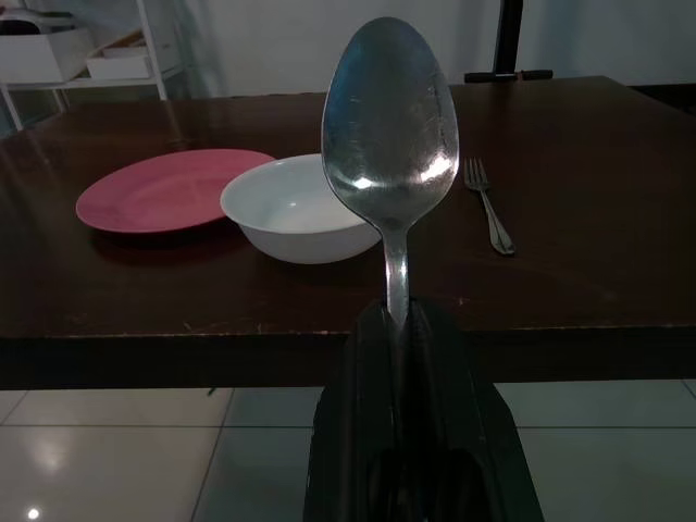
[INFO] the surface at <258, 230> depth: 31.4 cm
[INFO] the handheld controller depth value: Not in this picture
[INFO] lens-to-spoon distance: 12.8 cm
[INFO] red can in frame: No
